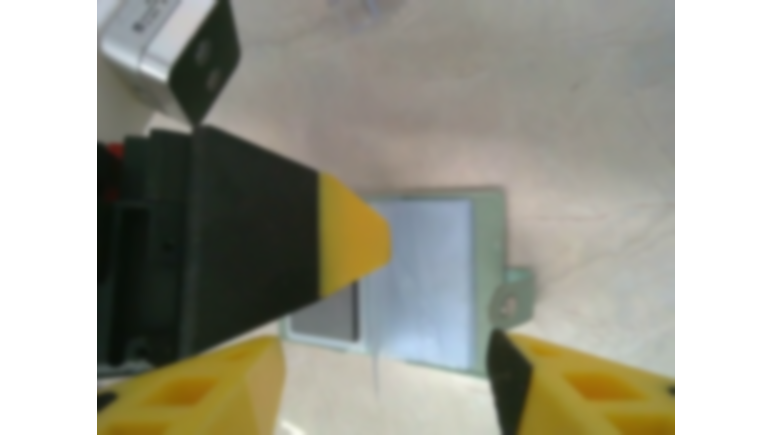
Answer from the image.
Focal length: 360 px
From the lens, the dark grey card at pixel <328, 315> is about 23cm away.
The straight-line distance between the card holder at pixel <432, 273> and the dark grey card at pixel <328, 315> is 8cm.
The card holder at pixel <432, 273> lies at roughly 21cm from the camera.
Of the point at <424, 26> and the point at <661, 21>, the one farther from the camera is the point at <424, 26>.
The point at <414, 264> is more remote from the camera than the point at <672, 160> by 6cm.
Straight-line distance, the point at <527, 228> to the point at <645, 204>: 5cm.
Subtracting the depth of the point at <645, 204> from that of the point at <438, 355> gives 4cm.
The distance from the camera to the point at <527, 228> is 19cm.
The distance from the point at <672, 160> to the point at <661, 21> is 6cm.
